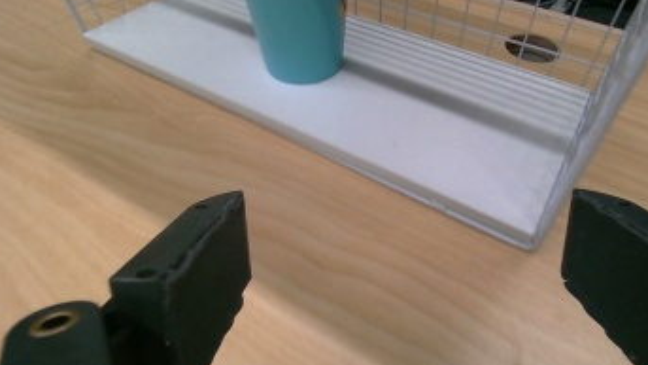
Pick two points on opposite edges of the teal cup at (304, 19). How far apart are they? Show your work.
Physical span ≈ 6.6 cm
Opposite edges: (252, 19), (344, 19)
Apparent span = 344 − 252 = 92 px
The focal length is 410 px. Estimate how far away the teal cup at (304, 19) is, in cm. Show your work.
Depth = focal length × physical span / apparent span = 410 × 6.6 / 92 = 29.4 cm
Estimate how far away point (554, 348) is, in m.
0.195
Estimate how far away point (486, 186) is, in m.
0.255
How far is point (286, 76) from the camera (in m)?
0.316
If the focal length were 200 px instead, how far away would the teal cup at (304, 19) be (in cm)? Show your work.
Depth = focal length × physical span / apparent span = 200 × 6.6 / 92 = 14.3 cm
